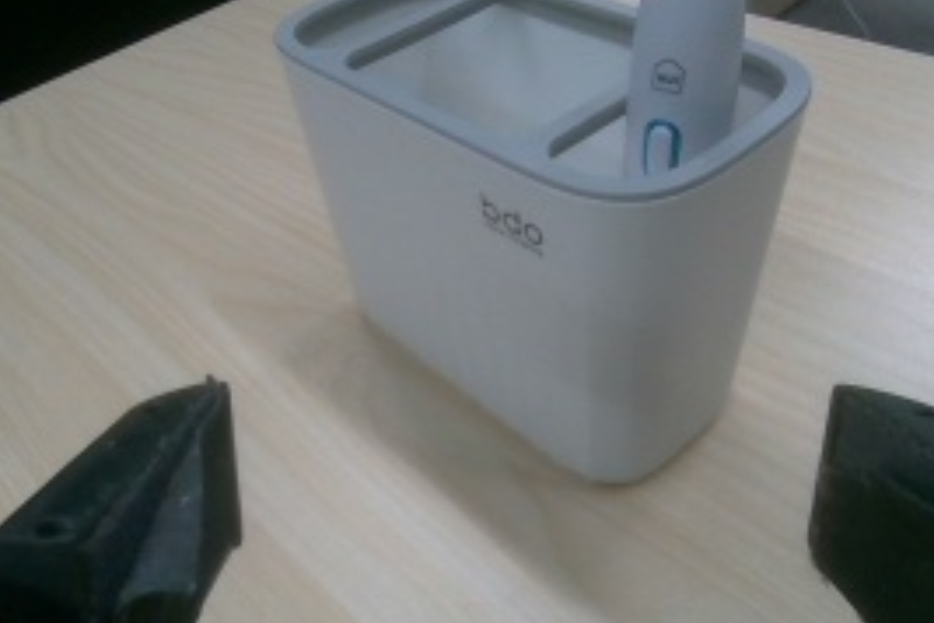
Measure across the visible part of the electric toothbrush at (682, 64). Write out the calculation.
Physical size ≈ 2.2 cm
Endpoints: (634, 59), (739, 70)
Size in the image = √((739 - 634)² + (70 - 59)²) = 106 px
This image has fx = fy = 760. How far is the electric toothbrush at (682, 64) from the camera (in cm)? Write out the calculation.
Depth = focal length · physical size / size in the image = 760 · 2.2 / 106 = 15.8 cm
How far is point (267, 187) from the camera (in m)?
0.378
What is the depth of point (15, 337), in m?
0.323
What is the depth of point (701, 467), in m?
0.241
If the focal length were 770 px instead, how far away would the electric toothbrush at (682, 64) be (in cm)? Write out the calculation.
Depth = focal length · physical size / size in the image = 770 · 2.2 / 106 = 16.0 cm
